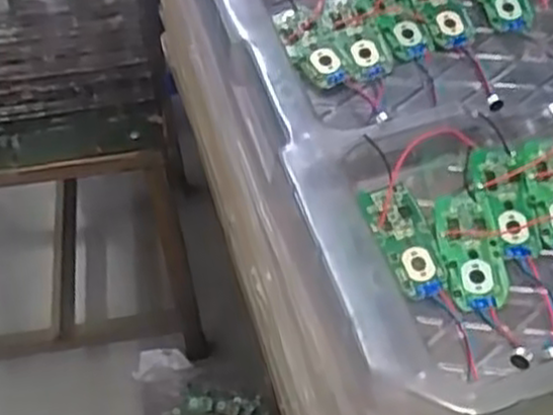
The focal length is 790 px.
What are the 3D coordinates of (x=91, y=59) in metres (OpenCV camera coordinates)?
(-0.210, -0.166, 0.915)

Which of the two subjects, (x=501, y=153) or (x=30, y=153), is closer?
(x=501, y=153)

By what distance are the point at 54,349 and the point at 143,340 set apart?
143 millimetres

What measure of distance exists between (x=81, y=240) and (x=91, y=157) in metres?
0.620

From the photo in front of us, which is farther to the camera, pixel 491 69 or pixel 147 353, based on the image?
pixel 147 353

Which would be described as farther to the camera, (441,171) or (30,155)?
(30,155)

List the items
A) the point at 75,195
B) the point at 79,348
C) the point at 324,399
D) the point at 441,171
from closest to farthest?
the point at 324,399 → the point at 441,171 → the point at 79,348 → the point at 75,195

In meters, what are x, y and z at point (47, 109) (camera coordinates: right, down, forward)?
(-0.271, -0.114, 0.946)

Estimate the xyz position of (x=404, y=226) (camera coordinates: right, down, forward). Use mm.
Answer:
(41, 6, 252)

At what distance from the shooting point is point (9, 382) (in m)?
1.237

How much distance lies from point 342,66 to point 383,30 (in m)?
0.023

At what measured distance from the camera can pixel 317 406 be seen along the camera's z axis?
25.0 cm

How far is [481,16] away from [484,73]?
2.8cm

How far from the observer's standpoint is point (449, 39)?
1.016 feet

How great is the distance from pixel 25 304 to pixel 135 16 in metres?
0.820

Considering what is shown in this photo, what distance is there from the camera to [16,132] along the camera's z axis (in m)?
0.952

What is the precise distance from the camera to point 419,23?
1.022 feet

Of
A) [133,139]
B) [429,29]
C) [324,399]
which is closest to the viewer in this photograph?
[324,399]

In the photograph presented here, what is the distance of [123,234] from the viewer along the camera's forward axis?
4.738 ft

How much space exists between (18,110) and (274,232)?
2.453 ft

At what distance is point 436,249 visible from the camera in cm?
24.9

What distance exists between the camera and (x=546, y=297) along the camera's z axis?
0.793ft

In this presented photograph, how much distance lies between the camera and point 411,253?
24.7 cm
